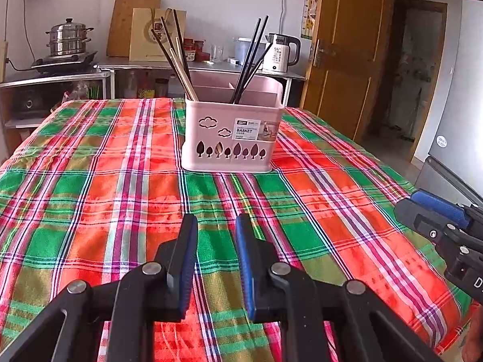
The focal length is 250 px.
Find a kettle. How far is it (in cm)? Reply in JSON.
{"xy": [276, 59], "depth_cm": 130.6}
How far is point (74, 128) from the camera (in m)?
0.466
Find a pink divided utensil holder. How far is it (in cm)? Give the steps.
Location: (226, 137)
Edge pixels: (185, 119), (278, 127)
Apparent span = sqrt((278 - 185)^2 + (127 - 119)^2) = 93 px
Real span: about 13.9 cm
Depth = focal length * real span / apparent span = 250 * 13.9 / 93 = 37.4 cm
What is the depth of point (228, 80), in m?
0.415
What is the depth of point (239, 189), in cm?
34.8
